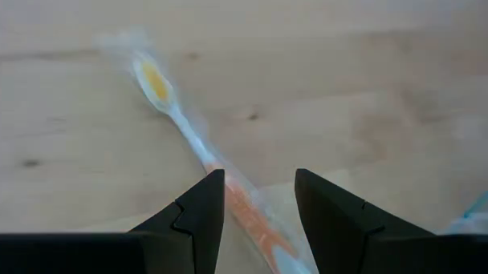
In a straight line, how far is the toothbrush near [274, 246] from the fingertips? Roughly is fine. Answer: 0.04 m
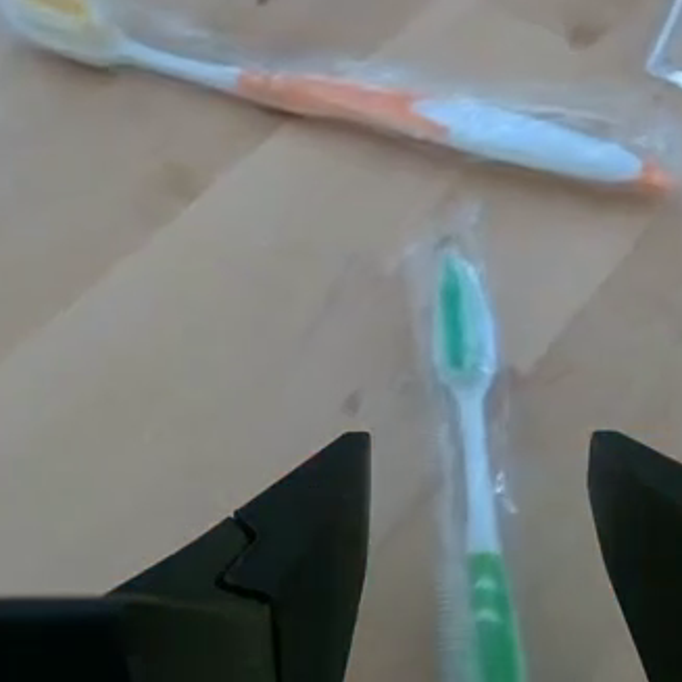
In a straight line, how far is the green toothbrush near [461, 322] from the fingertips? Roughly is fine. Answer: 0.05 m
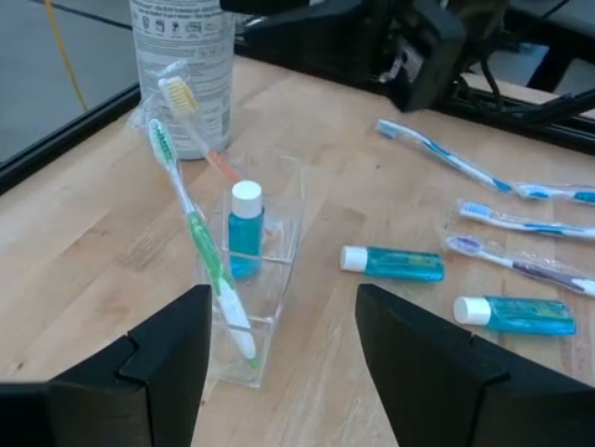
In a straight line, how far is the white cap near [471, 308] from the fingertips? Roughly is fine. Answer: 0.29 m
